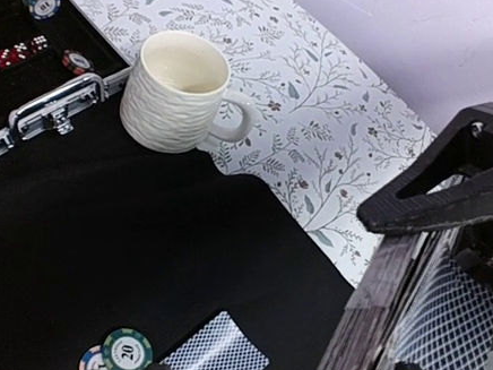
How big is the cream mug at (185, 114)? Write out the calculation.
Physical size ≈ 11.4 cm
Edges: (170, 152), (214, 47)
Size in pixels = √((214 - 170)² + (152 - 47)²) = 114 px
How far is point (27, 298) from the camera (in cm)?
24.6
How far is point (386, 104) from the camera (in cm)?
62.0
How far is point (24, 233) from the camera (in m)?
0.27
